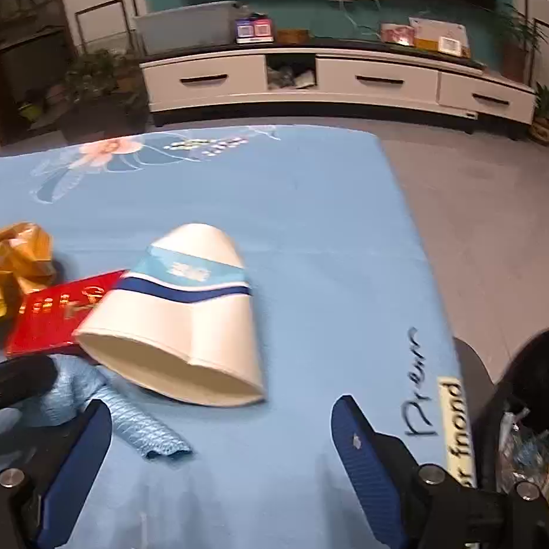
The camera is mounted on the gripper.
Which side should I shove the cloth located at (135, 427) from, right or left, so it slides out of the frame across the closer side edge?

Right.

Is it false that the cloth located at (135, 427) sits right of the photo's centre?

Yes.

